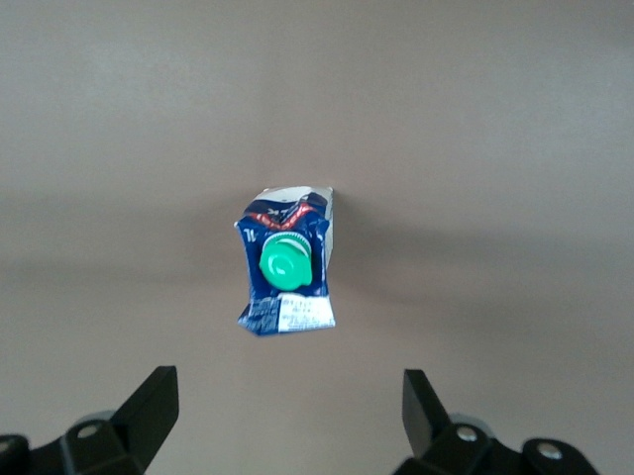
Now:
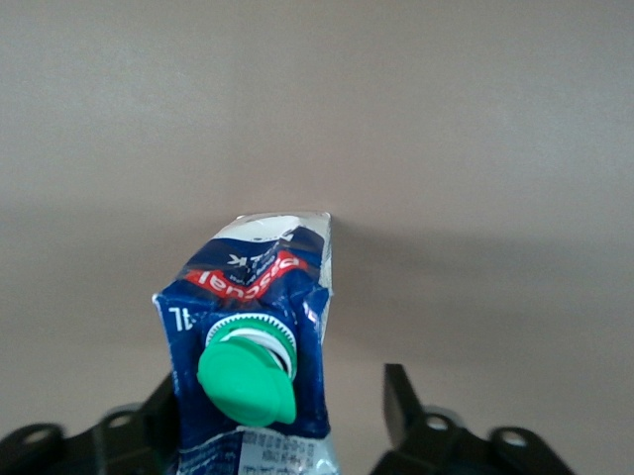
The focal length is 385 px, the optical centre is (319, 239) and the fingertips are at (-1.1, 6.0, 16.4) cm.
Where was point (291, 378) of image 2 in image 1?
[309, 263]
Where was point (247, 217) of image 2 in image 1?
[272, 188]
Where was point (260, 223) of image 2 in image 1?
[284, 190]
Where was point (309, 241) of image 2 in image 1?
[318, 200]
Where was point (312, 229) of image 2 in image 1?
[320, 194]
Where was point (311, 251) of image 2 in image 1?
[319, 205]
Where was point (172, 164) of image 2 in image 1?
[217, 150]
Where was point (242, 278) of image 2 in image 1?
[278, 220]
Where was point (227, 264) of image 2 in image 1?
[270, 211]
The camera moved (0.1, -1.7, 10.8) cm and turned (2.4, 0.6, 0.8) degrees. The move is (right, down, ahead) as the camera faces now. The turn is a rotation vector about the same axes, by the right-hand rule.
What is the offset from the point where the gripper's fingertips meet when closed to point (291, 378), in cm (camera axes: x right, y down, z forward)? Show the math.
Same point in image 1: (309, 263)
Lens distortion: small
Corrected for the turn = (309, 263) rotated by (-2.4, -0.6, -0.8) degrees = (305, 279)
Parallax in y = 279 − 378 = -99 px
Pixels from centre = 279 − 239 = 40 px
Depth = (focal length × move down − pixels from centre × move ahead) ÷ parallax = (385 × (-1.7) − 40 × 10.8) ÷ (-99) = (-654.5 − 432) ÷ (-99) = -1086.5 ÷ (-99) = 11.0 cm
Right of the camera = (x − centre x) × depth ÷ focal length = (291 − 319) × 11.0 ÷ 385 = -0.8 cm
Down from the camera = (y − centre y) × depth ÷ focal length = (378 − 239) × 11.0 ÷ 385 = 4.0 cm
Offset = (right, down, depth) − fingertips = (-0.8, 4.0, 11.0) − (-1.1, 6.0, 16.4) = (0.3, -2.0, -5.4) cm
Between the fingers? no
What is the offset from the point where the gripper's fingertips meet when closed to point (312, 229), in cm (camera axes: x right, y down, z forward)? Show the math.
Same point in image 1: (320, 194)
Lens distortion: small, but the shift is too small to rely on once the turn is undone
Estimated depth ≈ 23.7 cm
Right of the camera = (x − centre x) × depth ÷ focal length = (312 − 319) × 23.7 ÷ 385 = -0.4 cm
Down from the camera = (y − centre y) × depth ÷ focal length = (229 − 239) × 23.7 ÷ 385 = -0.6 cm
Offset = (right, down, depth) − fingertips = (-0.4, -0.6, 23.7) − (-1.1, 6.0, 16.4) = (0.7, -6.6, 7.3) cm
Between the fingers? no
